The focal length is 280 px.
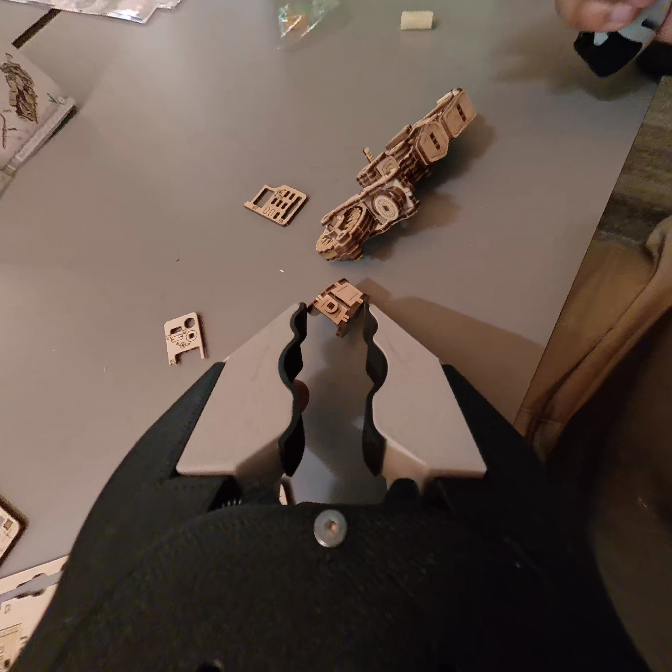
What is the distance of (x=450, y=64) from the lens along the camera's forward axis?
8.60 inches

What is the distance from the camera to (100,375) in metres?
0.176

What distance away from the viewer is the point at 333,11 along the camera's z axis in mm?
256

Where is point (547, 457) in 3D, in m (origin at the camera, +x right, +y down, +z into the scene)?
(0.137, 0.079, 0.182)

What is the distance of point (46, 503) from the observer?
0.156 meters

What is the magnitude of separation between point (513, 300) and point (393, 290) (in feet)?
0.218

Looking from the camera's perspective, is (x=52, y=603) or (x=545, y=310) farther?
(x=545, y=310)

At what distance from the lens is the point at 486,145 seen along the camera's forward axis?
7.55 inches

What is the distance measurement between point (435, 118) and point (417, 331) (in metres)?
0.118

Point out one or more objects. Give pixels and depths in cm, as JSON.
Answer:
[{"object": "white block", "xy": [417, 20], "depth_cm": 22.9}, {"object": "grey table", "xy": [145, 163], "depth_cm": 23.0}, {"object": "half-built wooden model", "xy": [392, 192], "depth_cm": 13.0}]

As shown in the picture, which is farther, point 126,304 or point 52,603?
point 126,304

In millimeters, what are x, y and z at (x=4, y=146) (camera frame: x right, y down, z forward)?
(-280, -160, 238)

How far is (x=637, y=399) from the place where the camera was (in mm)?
146

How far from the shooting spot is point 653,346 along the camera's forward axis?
0.159 m

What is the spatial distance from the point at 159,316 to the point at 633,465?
270 mm

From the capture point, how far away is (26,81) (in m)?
0.236

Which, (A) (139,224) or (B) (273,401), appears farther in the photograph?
(A) (139,224)

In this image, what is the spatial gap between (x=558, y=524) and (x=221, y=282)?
191 mm
